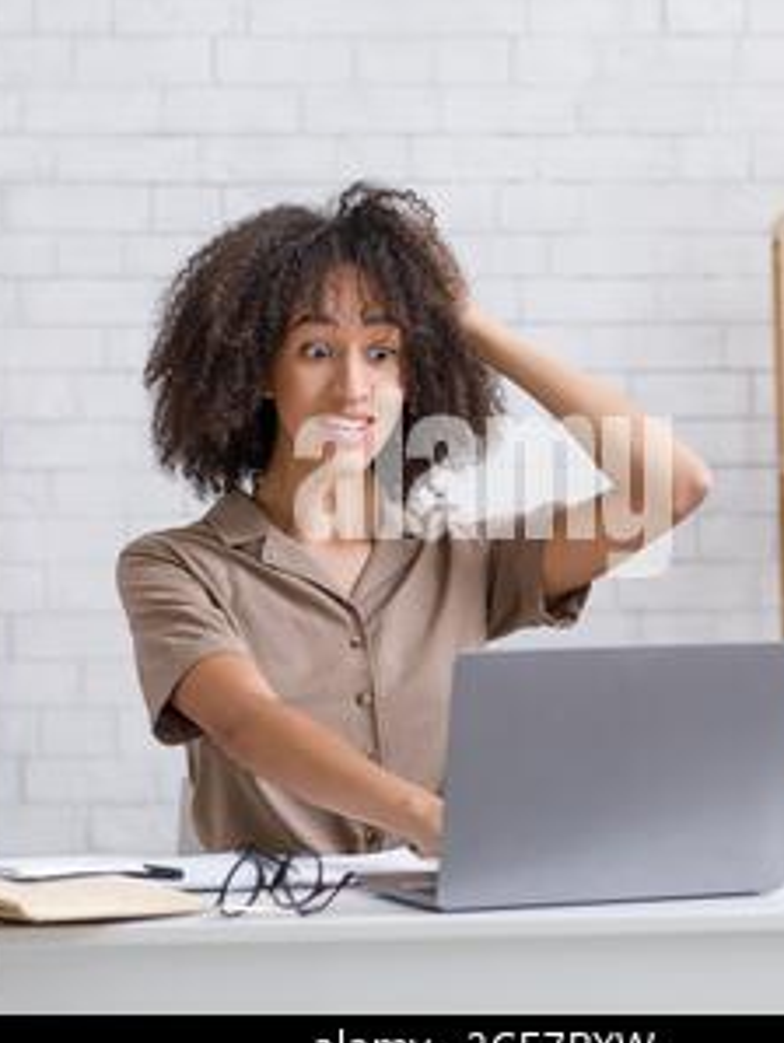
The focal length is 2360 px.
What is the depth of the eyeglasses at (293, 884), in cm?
183.0
